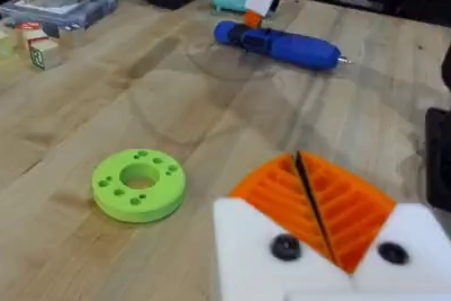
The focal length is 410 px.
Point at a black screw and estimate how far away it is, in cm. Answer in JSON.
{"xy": [288, 246], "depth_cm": 11.3}
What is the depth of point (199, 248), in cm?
35.2
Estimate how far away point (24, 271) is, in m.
0.323
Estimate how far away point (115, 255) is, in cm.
34.1
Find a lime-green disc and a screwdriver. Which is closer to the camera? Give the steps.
Lime-green disc: at (138, 177), depth ~ 41.2 cm
Screwdriver: at (306, 52), depth ~ 62.2 cm
Depths: 41.2 < 62.2
Closer: lime-green disc
